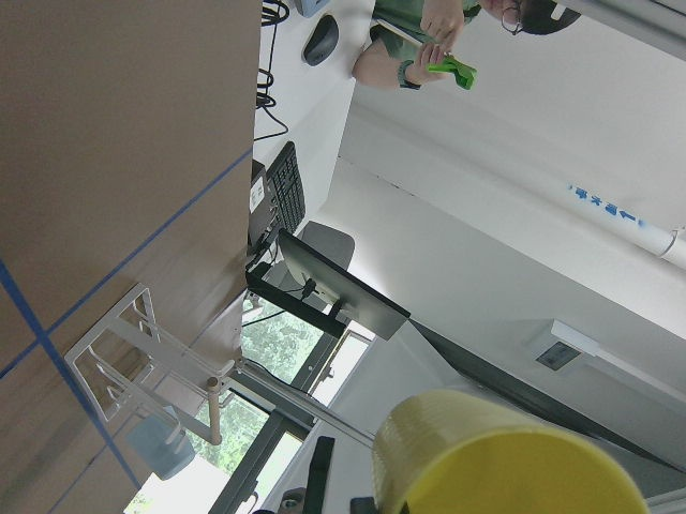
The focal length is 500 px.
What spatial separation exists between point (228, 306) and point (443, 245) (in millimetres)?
1632

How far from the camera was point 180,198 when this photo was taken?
0.657 meters

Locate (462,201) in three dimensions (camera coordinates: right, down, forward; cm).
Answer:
(57.3, -28.0, 240.2)

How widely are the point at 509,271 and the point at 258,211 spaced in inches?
65.92

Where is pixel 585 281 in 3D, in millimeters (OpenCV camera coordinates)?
(1099, 96, 2262)

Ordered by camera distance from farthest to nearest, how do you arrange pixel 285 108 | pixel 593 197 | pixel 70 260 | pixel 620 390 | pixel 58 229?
pixel 620 390
pixel 593 197
pixel 285 108
pixel 70 260
pixel 58 229

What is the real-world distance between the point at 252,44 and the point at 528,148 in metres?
2.360

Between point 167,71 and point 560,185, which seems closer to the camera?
point 167,71

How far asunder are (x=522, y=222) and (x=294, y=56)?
171.2 centimetres

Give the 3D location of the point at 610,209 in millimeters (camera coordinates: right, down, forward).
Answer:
(1258, -239, 2347)

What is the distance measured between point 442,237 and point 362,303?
4.811ft

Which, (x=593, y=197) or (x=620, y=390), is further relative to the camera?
(x=620, y=390)

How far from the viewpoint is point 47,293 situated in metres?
0.508

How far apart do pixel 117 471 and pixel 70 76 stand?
0.823m

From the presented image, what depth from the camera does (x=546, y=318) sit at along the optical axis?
251.2 cm

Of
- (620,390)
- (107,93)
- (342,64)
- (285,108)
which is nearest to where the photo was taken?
(107,93)

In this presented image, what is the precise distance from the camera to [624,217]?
233.1cm

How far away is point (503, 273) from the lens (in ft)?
8.013

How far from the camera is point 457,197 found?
94.88 inches

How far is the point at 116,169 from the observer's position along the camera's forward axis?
1.671 ft

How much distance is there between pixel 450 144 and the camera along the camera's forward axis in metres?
2.524

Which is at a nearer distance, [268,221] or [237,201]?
[237,201]

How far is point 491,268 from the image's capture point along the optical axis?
8.039 ft
